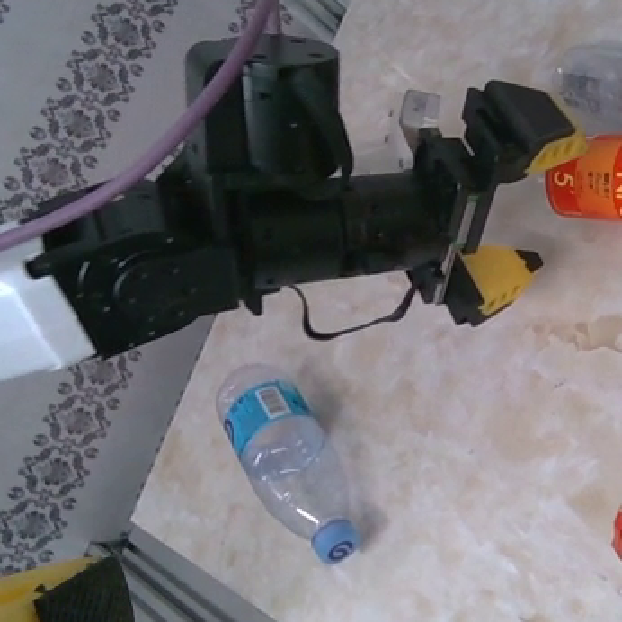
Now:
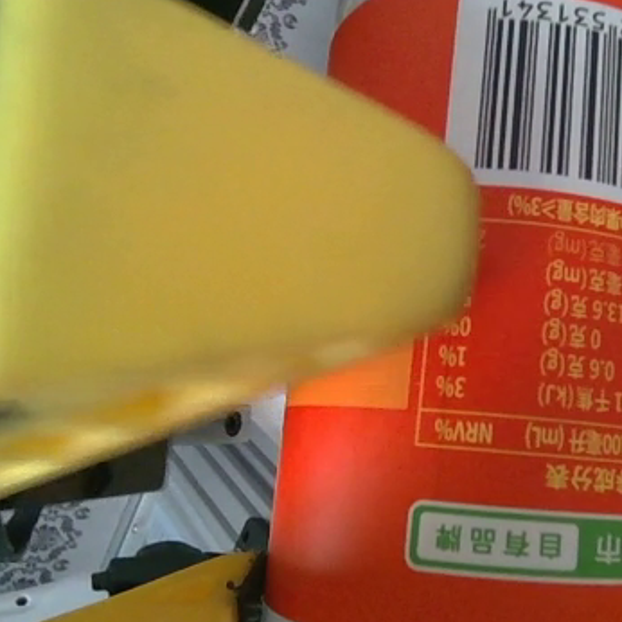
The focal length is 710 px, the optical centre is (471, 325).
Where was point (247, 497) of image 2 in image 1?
[160, 613]
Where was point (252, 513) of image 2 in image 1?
out of view
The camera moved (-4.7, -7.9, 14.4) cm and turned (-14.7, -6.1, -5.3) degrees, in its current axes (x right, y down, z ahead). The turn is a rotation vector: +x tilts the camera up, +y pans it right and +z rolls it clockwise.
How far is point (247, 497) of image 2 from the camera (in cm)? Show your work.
In image 1: (160, 613)
Lens distortion: small
Without the rotation = (160, 613) rotated by (14.7, 6.1, 5.3) degrees = (248, 387)
Parallax in y = 387 − 497 = -110 px
Pixels from centre = 387 − 325 = 62 px
Depth = (focal length × move down − pixels from centre × move ahead) / parallax = (710 × (-7.9) − 62 × 14.4) / (-110) = (-5609 − 892.8) / (-110) = -6501.8 / (-110) = 59.1 cm
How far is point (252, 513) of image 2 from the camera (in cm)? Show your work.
In image 1: out of view, so can't triangulate
Estimated depth ≈ 59.0 cm
